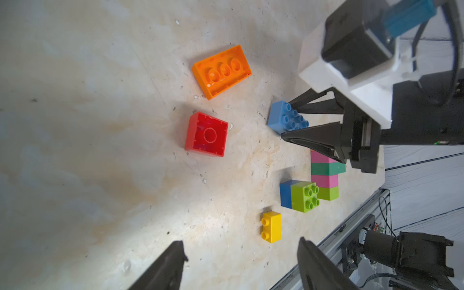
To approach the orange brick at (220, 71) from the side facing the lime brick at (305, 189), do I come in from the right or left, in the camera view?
Right

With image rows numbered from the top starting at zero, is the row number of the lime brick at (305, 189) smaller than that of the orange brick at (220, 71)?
No

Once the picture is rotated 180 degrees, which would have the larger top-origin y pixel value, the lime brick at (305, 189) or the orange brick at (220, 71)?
The orange brick

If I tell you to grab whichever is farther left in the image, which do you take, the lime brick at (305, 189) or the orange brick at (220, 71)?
The orange brick

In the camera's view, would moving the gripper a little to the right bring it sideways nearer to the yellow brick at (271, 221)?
Yes

